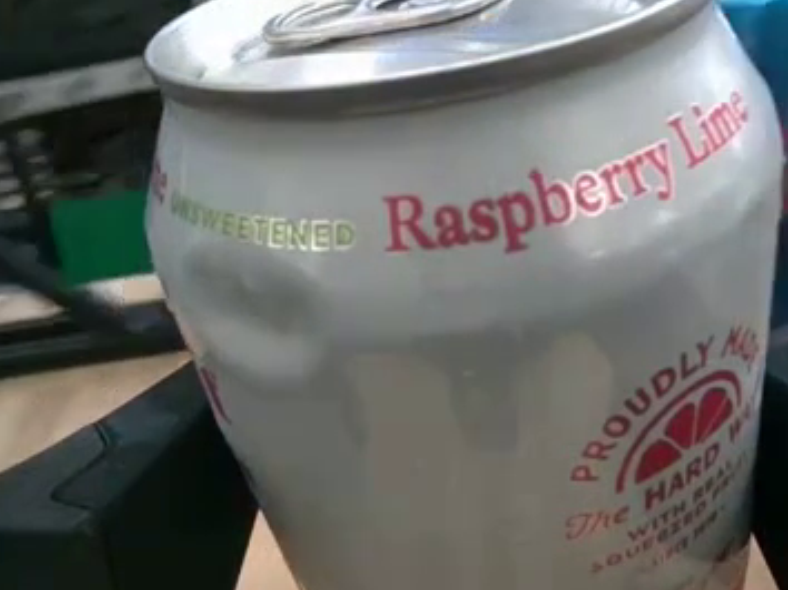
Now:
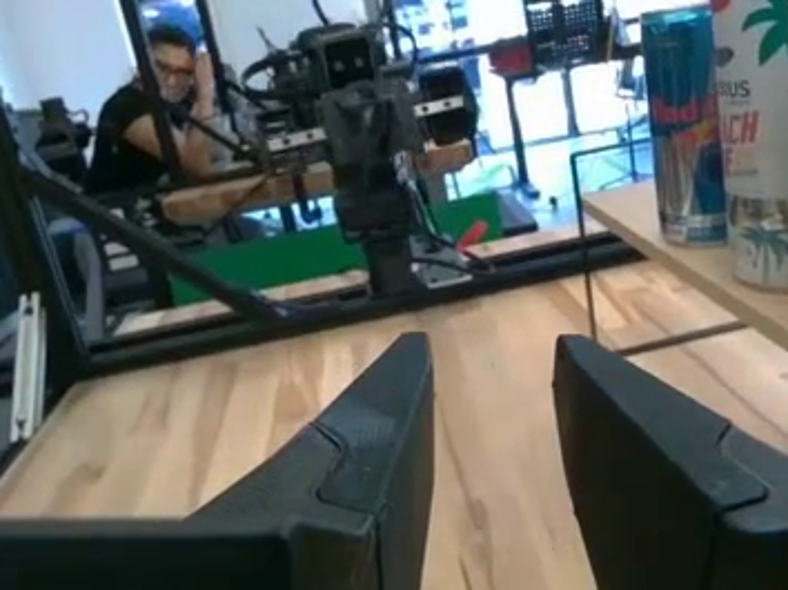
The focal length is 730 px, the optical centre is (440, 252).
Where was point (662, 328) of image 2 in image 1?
hidden
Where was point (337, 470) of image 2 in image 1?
on the gripper
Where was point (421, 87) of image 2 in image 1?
hidden
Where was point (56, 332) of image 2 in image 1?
out of view
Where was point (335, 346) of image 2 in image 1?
hidden
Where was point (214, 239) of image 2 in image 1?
[111, 185]
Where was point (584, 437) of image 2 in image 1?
on the gripper
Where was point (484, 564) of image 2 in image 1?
out of view
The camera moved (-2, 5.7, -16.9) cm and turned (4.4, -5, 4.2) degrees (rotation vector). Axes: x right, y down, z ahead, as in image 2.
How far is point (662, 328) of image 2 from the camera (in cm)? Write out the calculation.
Same point in image 1: hidden, so can't triangulate
Depth by eye ≈ 64.6 cm
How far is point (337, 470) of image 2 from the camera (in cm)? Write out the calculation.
Same point in image 1: it moves with the camera, so can't triangulate
Depth by eye ≈ 6.6 cm
